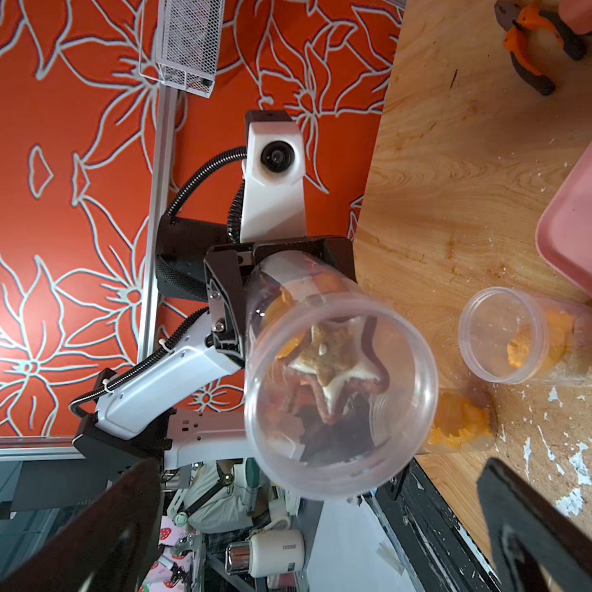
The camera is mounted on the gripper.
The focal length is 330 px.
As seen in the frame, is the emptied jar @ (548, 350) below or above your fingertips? above
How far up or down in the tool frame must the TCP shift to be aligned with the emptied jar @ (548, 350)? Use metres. down 0.043 meters
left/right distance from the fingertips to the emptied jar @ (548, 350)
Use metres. right 0.148 meters
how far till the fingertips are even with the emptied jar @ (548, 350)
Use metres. 0.116 meters
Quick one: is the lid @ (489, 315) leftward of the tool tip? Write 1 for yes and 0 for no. 0
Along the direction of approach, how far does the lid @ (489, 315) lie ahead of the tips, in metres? 0.165 meters
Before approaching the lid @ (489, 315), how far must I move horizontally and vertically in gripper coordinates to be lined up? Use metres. right 0.132 meters, down 0.047 meters
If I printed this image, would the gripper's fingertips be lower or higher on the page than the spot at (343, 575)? higher
